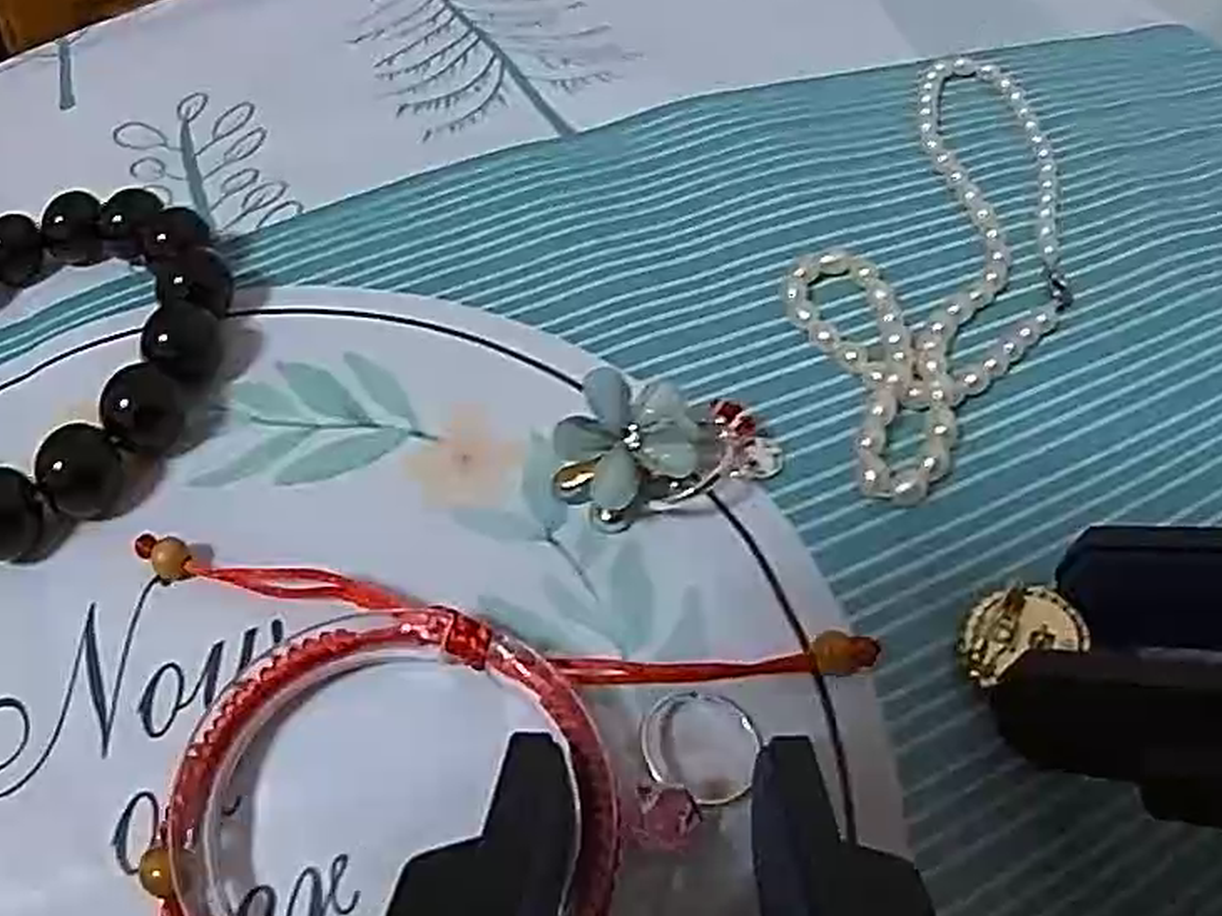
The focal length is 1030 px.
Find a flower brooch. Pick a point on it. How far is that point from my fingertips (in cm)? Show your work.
Where the fingertips would meet: at (643, 780), depth: about 13.1 cm
Flower brooch: at (644, 453), depth: about 16.0 cm
Ahead = object depth - fingertip depth = 16.0 - 13.1 = 2.9 cm
Right of the fingertips: about 0.0 cm
Down from the fingertips: about -4.4 cm
Straight-line distance = sqrt(ahead^2 + right^2 + down^2) = sqrt(2.9^2 + 0.0^2 + (-4.4)^2) = 5.3 cm
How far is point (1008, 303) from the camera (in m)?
0.19
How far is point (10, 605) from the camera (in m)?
0.14
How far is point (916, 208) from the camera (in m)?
0.20
